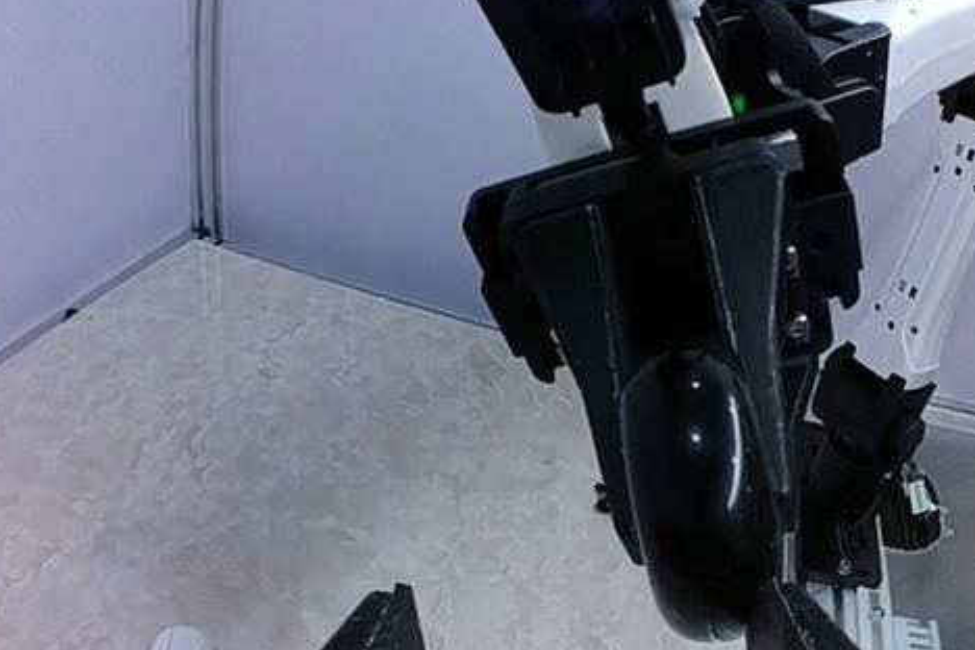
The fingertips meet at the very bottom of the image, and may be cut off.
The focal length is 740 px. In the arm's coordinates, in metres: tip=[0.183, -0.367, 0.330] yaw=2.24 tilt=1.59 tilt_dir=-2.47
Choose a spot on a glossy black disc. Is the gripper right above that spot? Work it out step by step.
Glossy black disc: pixel (707, 486)
Where the gripper would land: below the picture
Error right in the picture ≈ 0.016 m
Error up in the picture ≈ 0.013 m
Picture right, in the arm's axes = (cos(yaw), sin(yaw)) = (cos(2.24), sin(2.24)) = (-0.620, 0.784)
Picture up, in the arm's axes = (-sin(yaw), cos(yaw)) = (-0.784, -0.620)
Move = error right × picture right + error up × picture up = 0.016 × (-0.620, 0.784) + 0.013 × (-0.784, -0.620) = (-0.020, 0.004) m
New position = tip + move = (0.183, -0.367) + (-0.020, 0.004) = (0.163, -0.363) m
Length of the move = √((-0.020)² + 0.004²) = 0.02040 m
Lined up (within 0.02 m)? 0.02040 ≥ 0.02, so no
